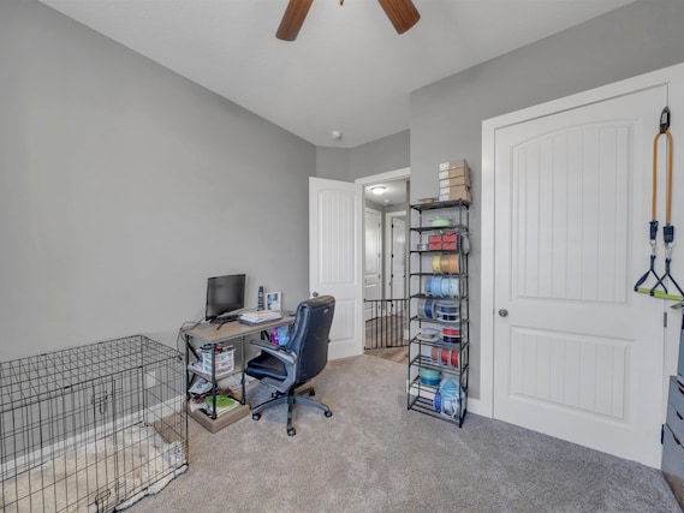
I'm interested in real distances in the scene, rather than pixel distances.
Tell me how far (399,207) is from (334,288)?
3.49 meters

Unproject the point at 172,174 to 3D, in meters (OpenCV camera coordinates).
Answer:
(-1.44, -0.69, 2.24)

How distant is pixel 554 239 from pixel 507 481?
156cm

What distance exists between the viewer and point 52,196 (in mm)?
1647

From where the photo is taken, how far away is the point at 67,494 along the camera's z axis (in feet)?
4.42

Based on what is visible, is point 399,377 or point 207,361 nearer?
point 207,361

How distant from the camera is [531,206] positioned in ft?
6.94

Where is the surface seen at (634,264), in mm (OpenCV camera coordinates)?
(1781, 53, 1818)

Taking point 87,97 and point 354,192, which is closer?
point 87,97

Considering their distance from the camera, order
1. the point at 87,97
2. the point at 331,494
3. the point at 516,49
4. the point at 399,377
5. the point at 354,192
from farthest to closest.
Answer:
1. the point at 354,192
2. the point at 399,377
3. the point at 516,49
4. the point at 87,97
5. the point at 331,494

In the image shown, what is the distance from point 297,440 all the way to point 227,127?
9.17 ft

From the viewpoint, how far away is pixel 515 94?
85.6 inches

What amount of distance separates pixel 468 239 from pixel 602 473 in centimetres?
162

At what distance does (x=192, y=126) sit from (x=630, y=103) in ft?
10.4

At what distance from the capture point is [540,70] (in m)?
2.09

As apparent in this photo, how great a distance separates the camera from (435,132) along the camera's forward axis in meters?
2.50

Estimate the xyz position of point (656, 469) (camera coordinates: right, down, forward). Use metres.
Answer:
(1.85, 1.26, 1.76)

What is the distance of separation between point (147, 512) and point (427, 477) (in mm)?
1509

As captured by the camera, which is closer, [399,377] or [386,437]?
[386,437]

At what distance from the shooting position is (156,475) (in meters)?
1.52

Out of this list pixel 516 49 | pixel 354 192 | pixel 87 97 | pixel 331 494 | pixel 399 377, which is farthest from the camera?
pixel 354 192

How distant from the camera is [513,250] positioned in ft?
7.15

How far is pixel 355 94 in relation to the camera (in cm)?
264
